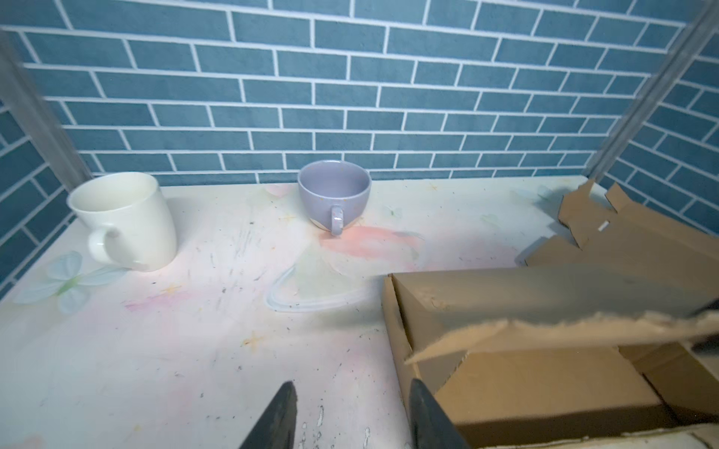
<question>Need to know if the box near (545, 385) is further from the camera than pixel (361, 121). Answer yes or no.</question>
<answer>no</answer>
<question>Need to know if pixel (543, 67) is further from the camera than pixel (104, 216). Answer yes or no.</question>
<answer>yes</answer>
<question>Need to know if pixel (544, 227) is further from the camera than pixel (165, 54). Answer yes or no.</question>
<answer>yes</answer>
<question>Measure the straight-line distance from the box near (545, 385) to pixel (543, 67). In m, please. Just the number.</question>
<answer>0.569</answer>
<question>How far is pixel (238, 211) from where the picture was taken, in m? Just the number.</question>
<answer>0.453</answer>
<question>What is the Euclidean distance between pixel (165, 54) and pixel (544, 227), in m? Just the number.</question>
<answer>0.725</answer>
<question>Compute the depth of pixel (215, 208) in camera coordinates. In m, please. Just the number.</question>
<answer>0.452</answer>
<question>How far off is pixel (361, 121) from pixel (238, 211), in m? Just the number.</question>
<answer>0.296</answer>
